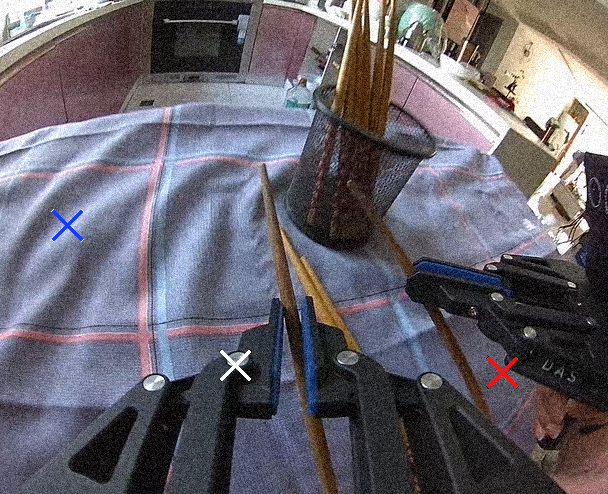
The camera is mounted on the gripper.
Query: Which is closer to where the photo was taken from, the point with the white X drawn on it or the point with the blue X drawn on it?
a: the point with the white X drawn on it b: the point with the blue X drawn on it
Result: a: the point with the white X drawn on it
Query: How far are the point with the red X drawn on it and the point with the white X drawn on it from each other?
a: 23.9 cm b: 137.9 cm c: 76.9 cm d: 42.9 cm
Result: a: 23.9 cm
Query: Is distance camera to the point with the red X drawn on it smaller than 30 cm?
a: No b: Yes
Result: b: Yes
